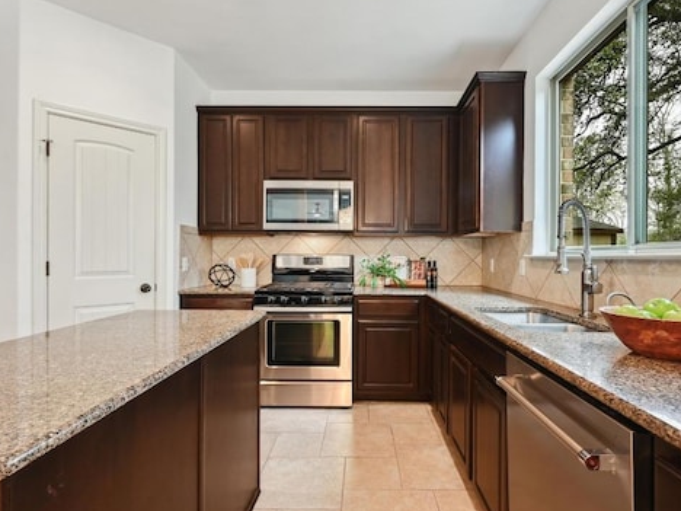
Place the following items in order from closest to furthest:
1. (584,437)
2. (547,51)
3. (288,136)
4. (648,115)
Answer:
(584,437) < (648,115) < (547,51) < (288,136)

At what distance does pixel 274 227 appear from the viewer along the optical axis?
362cm

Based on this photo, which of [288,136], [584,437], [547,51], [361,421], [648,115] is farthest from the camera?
[288,136]

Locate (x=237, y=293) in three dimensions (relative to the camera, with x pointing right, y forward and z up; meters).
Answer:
(-0.81, 3.32, -0.30)

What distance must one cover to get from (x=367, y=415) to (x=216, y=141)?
262cm

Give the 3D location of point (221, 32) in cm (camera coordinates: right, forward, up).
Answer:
(-82, 291, 155)

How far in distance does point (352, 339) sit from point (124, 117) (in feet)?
7.58

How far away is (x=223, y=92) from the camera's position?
393 cm

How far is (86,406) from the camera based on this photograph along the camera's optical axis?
29.5 inches

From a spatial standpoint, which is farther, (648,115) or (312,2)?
(312,2)

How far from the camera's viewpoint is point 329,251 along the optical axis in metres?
3.94

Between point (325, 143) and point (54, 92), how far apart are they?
1920 millimetres

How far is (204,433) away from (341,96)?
3.27m

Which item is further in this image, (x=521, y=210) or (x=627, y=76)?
(x=521, y=210)

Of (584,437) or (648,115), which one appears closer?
(584,437)

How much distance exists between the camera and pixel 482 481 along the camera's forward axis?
1.81 meters

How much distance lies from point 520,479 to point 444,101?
10.7 feet

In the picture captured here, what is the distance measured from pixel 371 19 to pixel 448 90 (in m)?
1.35

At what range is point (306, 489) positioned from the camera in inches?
82.7

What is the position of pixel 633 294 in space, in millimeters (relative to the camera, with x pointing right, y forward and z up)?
(1238, 1674, -166)

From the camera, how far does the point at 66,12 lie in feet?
8.95

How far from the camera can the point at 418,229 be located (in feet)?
11.8

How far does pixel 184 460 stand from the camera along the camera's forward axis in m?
1.22
